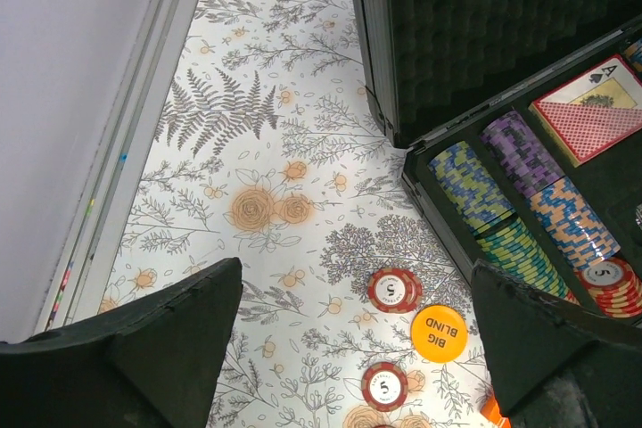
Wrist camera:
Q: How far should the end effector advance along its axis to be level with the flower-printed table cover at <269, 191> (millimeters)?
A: 177 millimeters
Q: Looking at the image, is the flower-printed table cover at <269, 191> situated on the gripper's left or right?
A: Left
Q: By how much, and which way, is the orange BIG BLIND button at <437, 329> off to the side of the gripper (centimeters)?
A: 7.0 centimeters right
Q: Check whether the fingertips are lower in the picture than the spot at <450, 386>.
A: No
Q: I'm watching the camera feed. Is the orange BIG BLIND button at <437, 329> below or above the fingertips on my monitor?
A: Below
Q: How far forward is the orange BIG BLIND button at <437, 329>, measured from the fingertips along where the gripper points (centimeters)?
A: 5.8 centimeters
